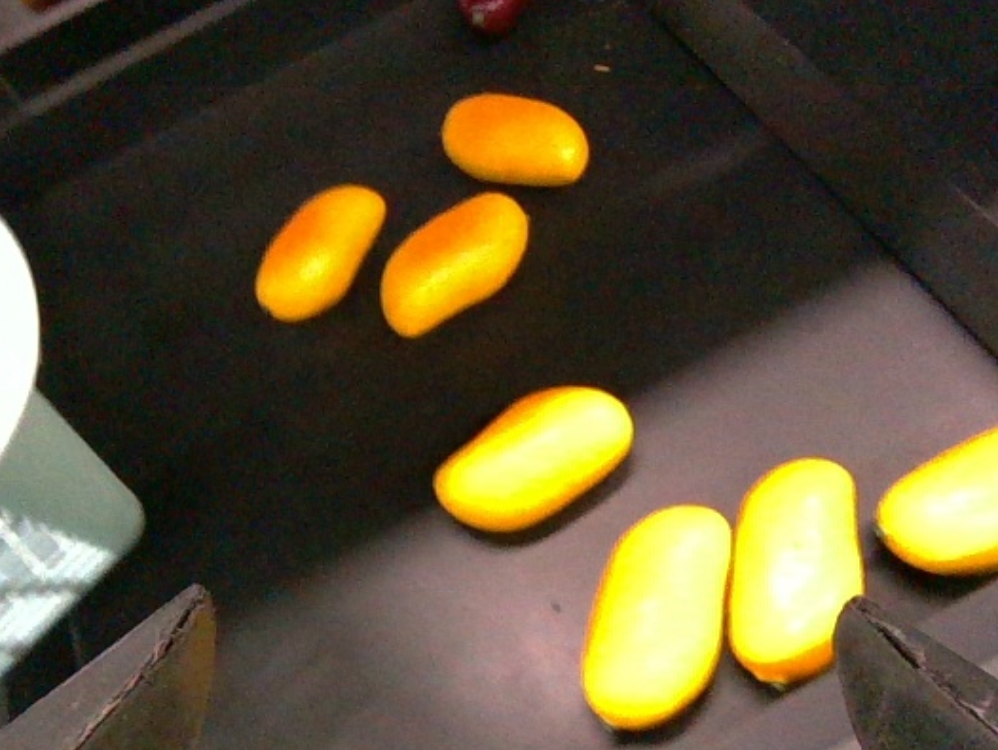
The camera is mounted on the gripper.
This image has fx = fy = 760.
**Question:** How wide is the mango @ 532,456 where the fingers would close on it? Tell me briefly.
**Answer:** The mango @ 532,456: about 63 mm.

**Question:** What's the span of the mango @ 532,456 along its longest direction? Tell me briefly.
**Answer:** Probably 106 mm.

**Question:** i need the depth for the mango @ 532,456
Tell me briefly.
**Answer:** Around 391 mm.

